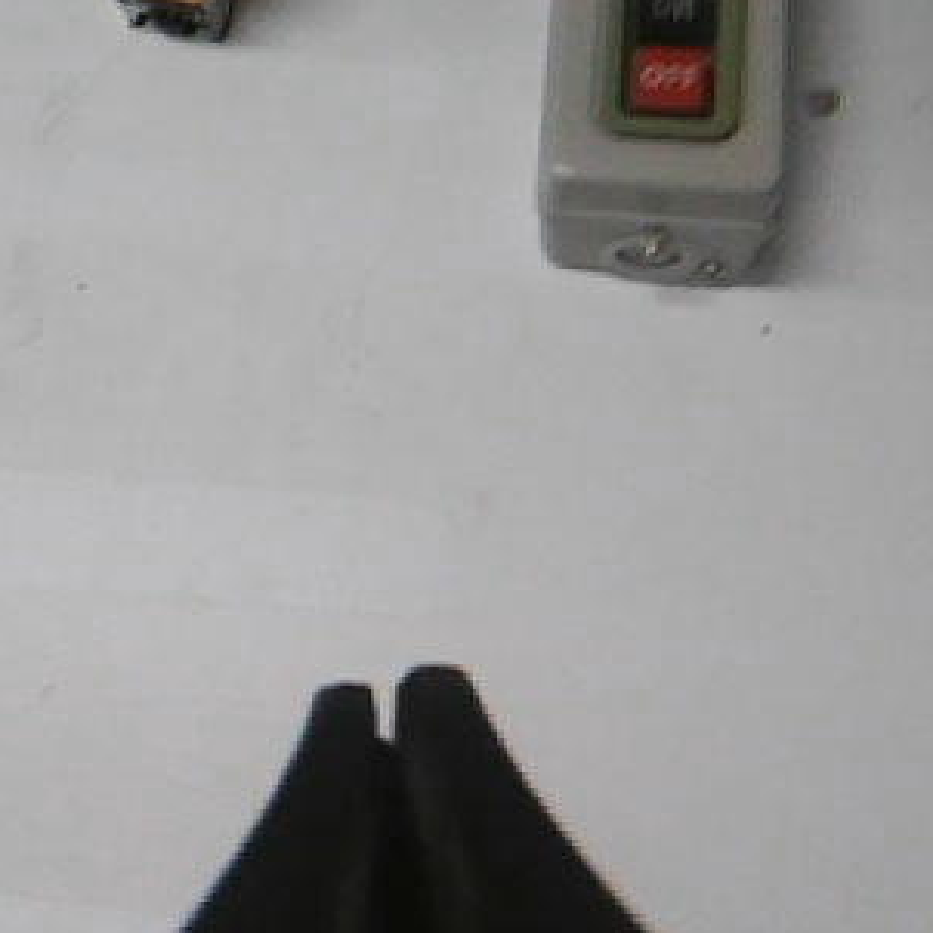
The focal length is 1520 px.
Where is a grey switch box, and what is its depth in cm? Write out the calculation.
Pixel: (668, 32)
Edge pixels: (548, 66), (785, 80)
Size in the image = sqrt((785 - 548)^2 + (80 - 66)^2) = 237 px
Real size ≈ 5.7 cm
Distance = focal length * real size / size in the image = 1520 * 5.7 / 237 = 36.6 cm
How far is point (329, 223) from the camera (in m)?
0.413
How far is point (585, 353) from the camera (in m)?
0.395
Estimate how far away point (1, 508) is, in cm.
38.5
